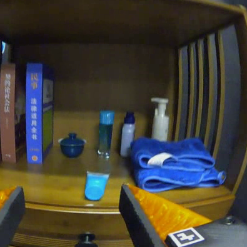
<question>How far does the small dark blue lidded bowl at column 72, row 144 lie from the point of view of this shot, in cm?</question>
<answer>49.6 centimeters</answer>
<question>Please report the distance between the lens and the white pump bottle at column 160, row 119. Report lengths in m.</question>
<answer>0.542 meters</answer>
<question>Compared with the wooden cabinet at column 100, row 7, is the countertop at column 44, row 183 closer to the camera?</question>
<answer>No</answer>
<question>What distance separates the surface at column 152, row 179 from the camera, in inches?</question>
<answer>13.9 inches</answer>
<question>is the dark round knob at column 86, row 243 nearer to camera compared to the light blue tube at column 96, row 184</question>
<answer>Yes</answer>
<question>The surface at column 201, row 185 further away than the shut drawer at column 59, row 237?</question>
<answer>Yes</answer>
